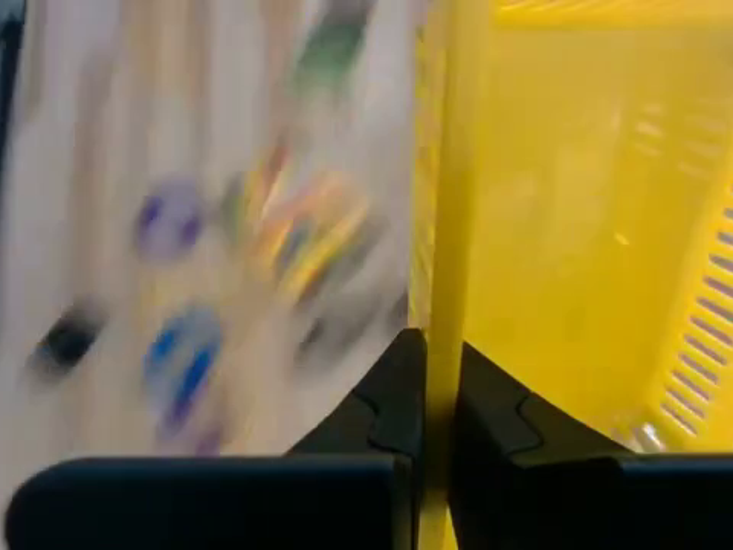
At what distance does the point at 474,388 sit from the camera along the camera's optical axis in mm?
75

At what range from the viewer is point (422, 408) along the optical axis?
71mm

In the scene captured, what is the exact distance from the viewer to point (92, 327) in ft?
1.300

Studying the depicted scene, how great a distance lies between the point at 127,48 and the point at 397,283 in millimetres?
334

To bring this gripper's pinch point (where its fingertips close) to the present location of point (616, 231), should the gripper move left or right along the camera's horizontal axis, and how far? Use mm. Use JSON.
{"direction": "right", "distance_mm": 98}

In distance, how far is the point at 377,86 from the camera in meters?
0.415

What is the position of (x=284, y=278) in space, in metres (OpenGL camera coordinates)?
(-0.062, -0.003, -0.384)

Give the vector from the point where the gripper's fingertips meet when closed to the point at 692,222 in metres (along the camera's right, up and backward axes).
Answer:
(0.137, 0.043, -0.115)

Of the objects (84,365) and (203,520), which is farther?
(84,365)

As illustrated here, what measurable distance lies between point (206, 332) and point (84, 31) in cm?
31.8

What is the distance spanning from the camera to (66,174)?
17.11 inches

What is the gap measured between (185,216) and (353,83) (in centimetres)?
17.7

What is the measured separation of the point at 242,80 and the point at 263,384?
259 millimetres

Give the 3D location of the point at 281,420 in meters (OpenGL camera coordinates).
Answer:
(-0.060, -0.104, -0.359)

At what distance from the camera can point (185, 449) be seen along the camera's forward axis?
0.363 m

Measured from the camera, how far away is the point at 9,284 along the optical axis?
0.416 meters

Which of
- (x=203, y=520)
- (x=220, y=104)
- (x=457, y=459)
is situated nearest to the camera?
(x=203, y=520)

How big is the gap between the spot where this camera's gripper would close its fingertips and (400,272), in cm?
26.5

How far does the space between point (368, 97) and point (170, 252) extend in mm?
205

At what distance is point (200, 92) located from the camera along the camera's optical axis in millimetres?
437

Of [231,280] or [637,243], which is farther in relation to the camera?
[231,280]

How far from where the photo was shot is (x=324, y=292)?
377 millimetres

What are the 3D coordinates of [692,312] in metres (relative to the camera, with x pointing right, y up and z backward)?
(0.158, -0.018, -0.233)

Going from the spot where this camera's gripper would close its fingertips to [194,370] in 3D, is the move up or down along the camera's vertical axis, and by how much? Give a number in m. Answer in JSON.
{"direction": "down", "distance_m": 0.053}

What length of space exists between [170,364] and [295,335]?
9.8cm

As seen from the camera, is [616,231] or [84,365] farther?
[84,365]

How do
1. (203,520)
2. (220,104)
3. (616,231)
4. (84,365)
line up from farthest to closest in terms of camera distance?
1. (220,104)
2. (84,365)
3. (616,231)
4. (203,520)
